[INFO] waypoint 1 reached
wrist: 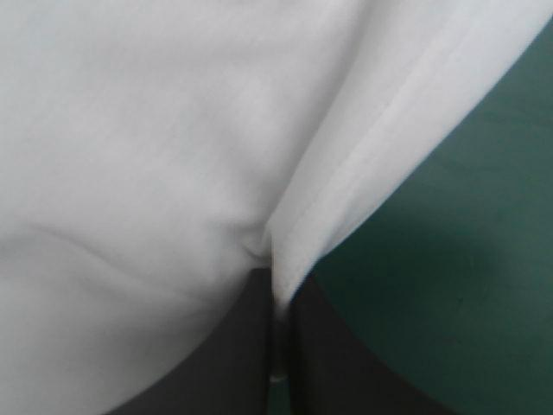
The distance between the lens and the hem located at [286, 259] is 110 mm.
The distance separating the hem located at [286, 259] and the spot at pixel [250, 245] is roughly 14 mm.
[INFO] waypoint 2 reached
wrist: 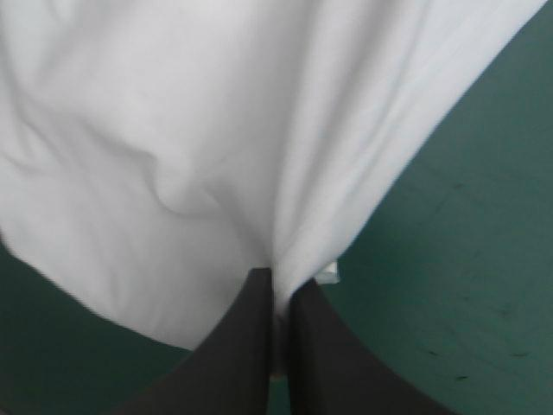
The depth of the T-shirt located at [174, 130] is 234 mm.
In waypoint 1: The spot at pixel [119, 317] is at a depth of 123 mm.
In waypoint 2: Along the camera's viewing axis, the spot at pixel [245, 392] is 66 mm out.
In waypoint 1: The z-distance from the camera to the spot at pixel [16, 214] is 117 mm.
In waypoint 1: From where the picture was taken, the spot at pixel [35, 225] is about 117 mm away.
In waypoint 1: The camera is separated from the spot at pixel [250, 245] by 120 mm.
